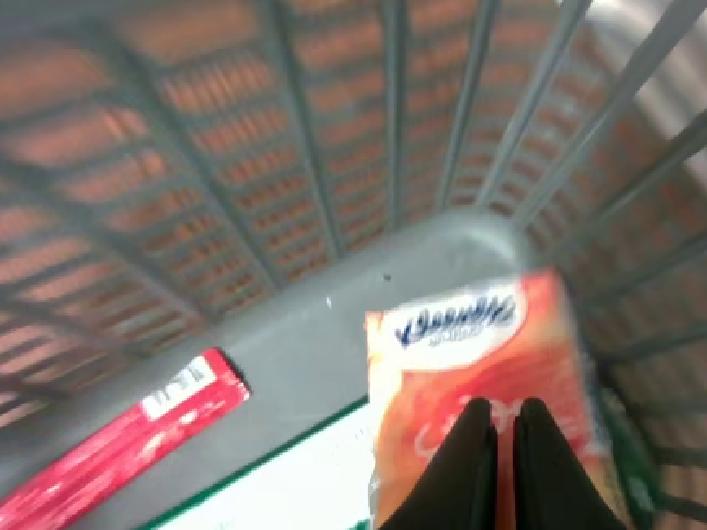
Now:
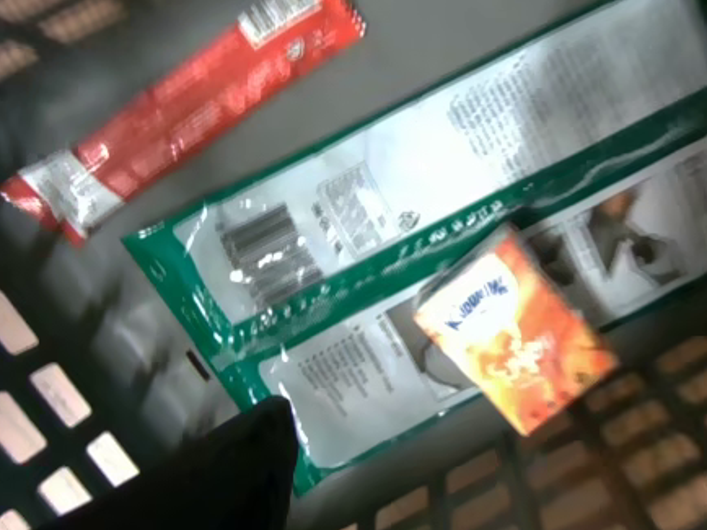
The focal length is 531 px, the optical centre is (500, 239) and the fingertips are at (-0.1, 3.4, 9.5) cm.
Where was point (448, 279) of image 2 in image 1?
out of view
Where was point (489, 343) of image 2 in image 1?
out of view
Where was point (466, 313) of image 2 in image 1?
out of view
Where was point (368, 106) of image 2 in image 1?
[249, 456]
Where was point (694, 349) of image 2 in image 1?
out of view
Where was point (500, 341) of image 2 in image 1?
out of view
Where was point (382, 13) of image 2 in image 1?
[264, 381]
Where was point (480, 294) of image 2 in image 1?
out of view
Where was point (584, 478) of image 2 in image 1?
out of view
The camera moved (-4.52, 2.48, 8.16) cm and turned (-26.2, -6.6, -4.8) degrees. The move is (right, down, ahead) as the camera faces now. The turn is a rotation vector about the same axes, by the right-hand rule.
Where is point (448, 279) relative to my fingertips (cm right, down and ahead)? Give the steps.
Same point in image 1: out of view, so can't triangulate
Depth ~ 21.8 cm
Right of the camera = (x - centre x) * depth / focal length = (448 - 500) * 21.8 / 531 = -2.1 cm
Down from the camera = (y - centre y) * depth / focal length = (279 - 239) * 21.8 / 531 = 1.6 cm
Offset = (right, down, depth) - fingertips = (-2.1, 1.6, 21.8) - (-0.1, 3.4, 9.5) = (-2.0, -1.8, 12.3) cm
Would the fingertips close on that exact spot? no
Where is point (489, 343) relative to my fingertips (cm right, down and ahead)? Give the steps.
Same point in image 1: out of view, so can't triangulate
Depth ~ 21.7 cm
Right of the camera = (x - centre x) * depth / focal length = (489 - 500) * 21.7 / 531 = -0.4 cm
Down from the camera = (y - centre y) * depth / focal length = (343 - 239) * 21.7 / 531 = 4.3 cm
Offset = (right, down, depth) - fingertips = (-0.4, 4.3, 21.7) - (-0.1, 3.4, 9.5) = (-0.3, 0.9, 12.2) cm
Would the fingertips close on that exact spot? no
